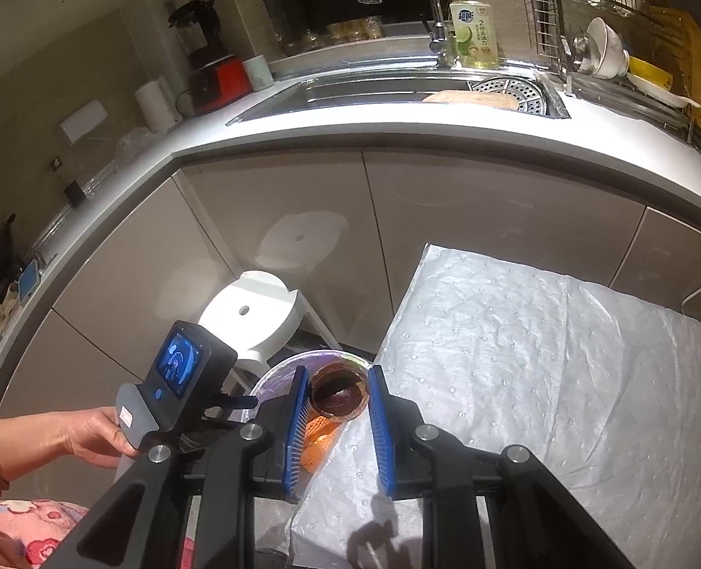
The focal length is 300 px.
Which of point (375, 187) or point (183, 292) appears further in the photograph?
point (183, 292)

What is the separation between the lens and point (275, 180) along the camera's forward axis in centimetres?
57.9

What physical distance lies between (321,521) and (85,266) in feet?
2.260

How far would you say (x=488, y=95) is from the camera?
507mm

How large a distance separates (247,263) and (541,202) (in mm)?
815

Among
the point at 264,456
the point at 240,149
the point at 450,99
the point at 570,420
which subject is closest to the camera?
the point at 264,456

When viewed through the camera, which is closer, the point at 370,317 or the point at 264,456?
the point at 264,456

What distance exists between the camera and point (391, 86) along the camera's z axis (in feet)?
2.428

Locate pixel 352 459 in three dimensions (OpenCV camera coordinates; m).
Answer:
(0.004, 0.164, 0.250)

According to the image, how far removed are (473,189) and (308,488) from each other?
0.434m

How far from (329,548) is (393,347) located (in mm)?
220

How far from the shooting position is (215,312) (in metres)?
0.822

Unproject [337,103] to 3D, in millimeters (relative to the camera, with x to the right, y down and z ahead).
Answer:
(-36, -580, 841)

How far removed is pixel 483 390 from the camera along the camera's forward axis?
0.267 m

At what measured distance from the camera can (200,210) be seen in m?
0.765

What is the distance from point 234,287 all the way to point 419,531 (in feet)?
2.712

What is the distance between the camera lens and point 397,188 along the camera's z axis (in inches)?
18.54

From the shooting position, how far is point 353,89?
31.25 inches

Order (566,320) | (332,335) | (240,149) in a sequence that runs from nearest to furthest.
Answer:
(566,320) < (240,149) < (332,335)

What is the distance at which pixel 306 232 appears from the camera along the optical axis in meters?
0.668

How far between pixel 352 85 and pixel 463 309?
79.0cm

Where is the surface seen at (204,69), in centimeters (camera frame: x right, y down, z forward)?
(-51.1, -78.6, 79.0)

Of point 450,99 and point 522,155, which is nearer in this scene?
point 522,155
